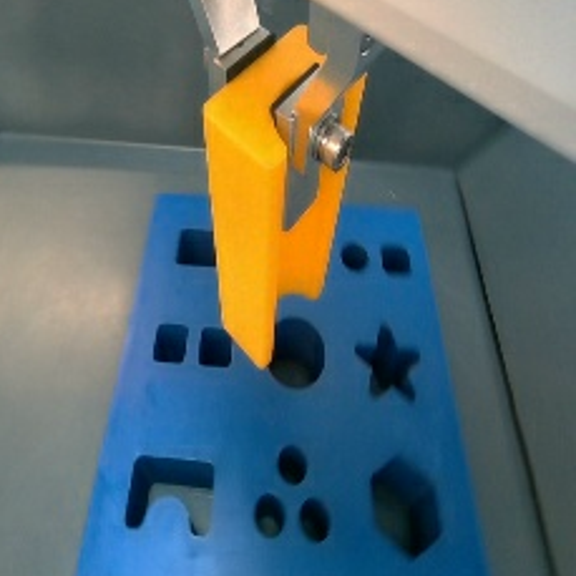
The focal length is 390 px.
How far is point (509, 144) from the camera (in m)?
0.368
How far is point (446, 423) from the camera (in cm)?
25.4
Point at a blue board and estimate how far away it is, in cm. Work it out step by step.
Location: (343, 461)
Endpoints: (116, 391), (451, 391)
Size in the image = 451 - 116 = 335 px
Physical size ≈ 22.6 cm
Distance from the camera = focal length · physical size / size in the image = 390 · 22.6 / 335 = 26.3 cm
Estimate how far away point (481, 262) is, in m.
0.366
